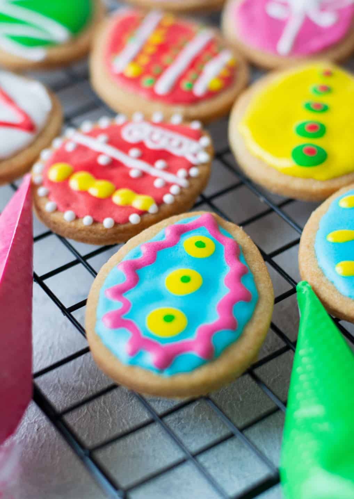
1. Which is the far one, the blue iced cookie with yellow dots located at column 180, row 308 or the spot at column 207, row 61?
I'd go with the spot at column 207, row 61.
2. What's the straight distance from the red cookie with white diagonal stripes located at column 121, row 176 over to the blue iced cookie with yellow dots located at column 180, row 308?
Best guess: 6.8 cm.
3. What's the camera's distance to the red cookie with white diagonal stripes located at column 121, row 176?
About 35.8 cm from the camera.
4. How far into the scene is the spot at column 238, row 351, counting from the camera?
It's roughly 30.8 cm from the lens.
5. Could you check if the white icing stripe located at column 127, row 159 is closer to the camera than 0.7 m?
yes
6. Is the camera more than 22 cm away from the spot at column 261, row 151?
yes
